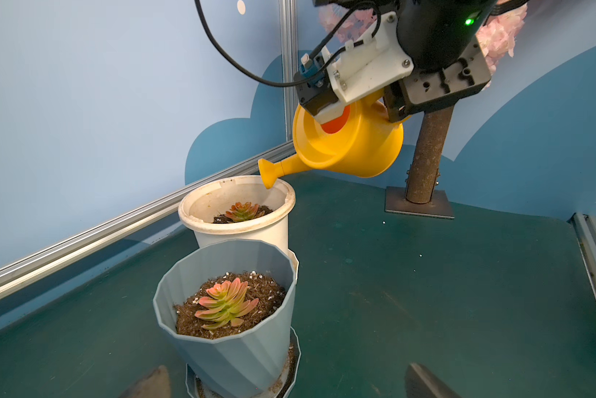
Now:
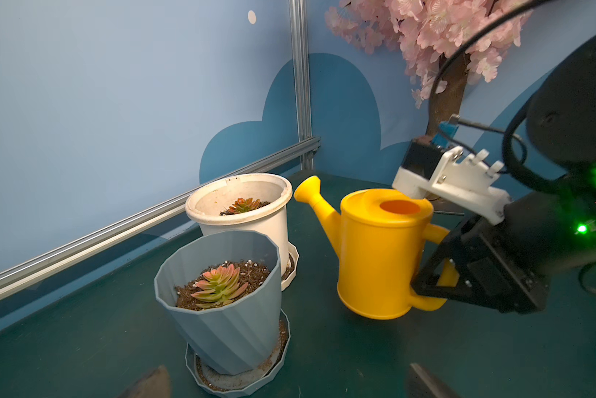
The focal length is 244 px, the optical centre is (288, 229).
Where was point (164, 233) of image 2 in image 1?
[146, 238]
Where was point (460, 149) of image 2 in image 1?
moved
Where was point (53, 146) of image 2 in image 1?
[14, 140]
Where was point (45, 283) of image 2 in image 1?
[6, 301]
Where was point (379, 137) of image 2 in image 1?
hidden
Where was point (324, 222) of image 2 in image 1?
moved
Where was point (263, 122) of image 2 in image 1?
[251, 120]
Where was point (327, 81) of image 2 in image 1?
hidden
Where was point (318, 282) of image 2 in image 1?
[321, 291]
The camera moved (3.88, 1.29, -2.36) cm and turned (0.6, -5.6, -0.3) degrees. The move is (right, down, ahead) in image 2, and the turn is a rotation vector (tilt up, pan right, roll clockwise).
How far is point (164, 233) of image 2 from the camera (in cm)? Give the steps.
In image 1: (146, 238)
Lens distortion: small
With the camera's turn undone = (146, 238) rotated by (-0.6, 5.6, 0.3) degrees = (176, 239)
Shift in x = 176 − 164 = 12 px
Pixels from centre = 176 − 288 = -112 px
Depth = (focal length × move right − pixels from centre × move ahead) ÷ shift = (244 × 3.88 − (-112) × (-2.36)) ÷ 12 = (946.72 − 264.32) ÷ 12 = 682.4 ÷ 12 = 56.9 cm
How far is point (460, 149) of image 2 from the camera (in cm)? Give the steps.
In image 1: it moved, so can't triangulate
Depth ≈ 21.1 cm
